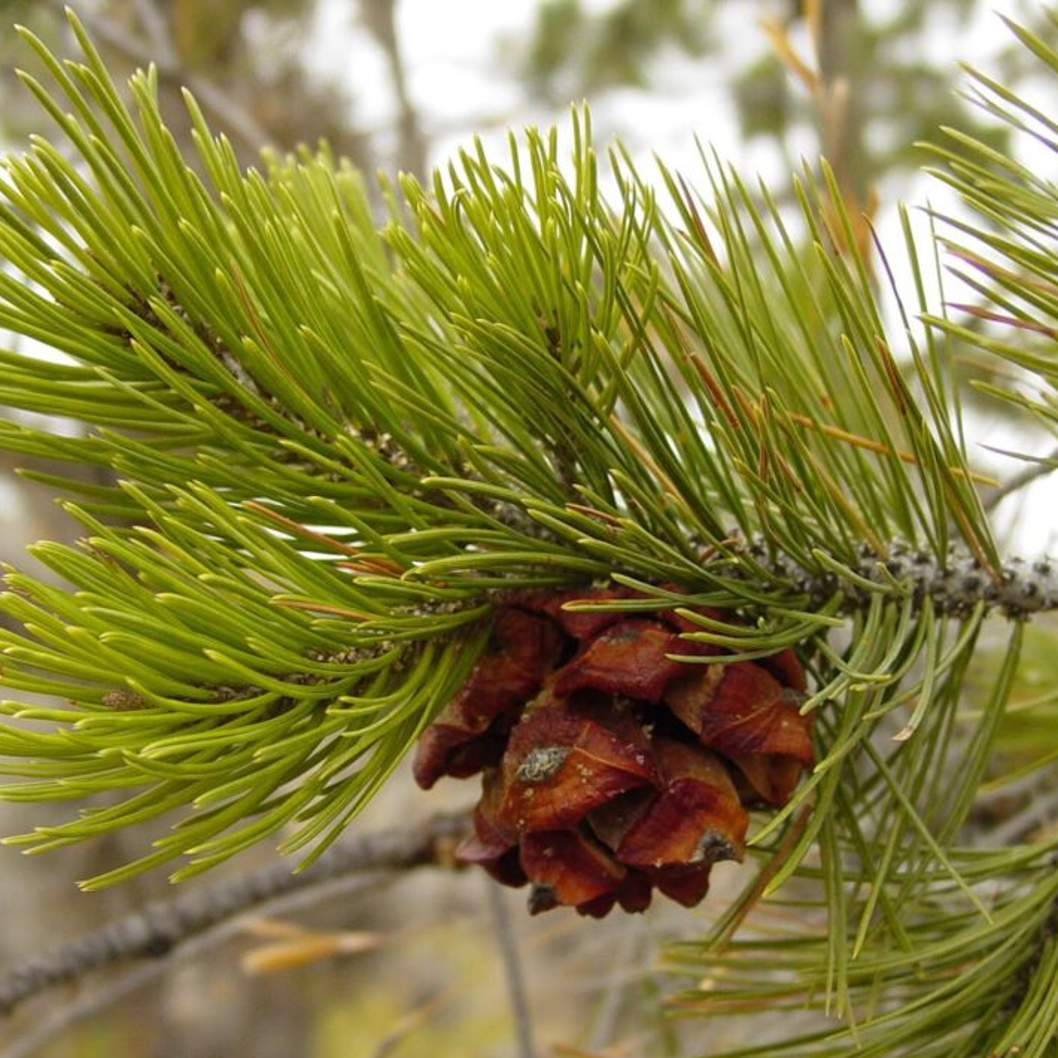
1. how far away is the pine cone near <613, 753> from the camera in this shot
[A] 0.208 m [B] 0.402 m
A
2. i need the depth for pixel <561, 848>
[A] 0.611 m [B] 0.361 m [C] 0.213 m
C
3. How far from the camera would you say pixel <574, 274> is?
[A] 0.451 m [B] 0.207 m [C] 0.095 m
B
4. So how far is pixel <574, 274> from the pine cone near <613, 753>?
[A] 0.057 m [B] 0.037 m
A
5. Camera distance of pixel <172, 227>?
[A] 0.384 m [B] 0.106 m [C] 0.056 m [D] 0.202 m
D
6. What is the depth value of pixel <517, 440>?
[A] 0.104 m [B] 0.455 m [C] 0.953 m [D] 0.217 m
D
